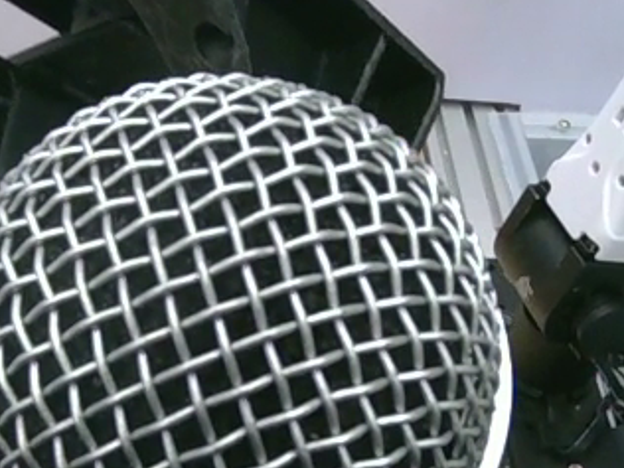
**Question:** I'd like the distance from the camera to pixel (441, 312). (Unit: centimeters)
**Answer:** 7.8 centimeters

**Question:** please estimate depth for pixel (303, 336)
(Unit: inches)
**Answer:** 2.8 inches

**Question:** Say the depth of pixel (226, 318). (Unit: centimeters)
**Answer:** 7.1 centimeters

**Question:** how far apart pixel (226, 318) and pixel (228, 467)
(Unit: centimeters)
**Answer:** 1.3 centimeters

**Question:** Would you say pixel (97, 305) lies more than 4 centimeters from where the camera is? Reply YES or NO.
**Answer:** YES

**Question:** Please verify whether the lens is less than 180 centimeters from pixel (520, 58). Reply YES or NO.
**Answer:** YES

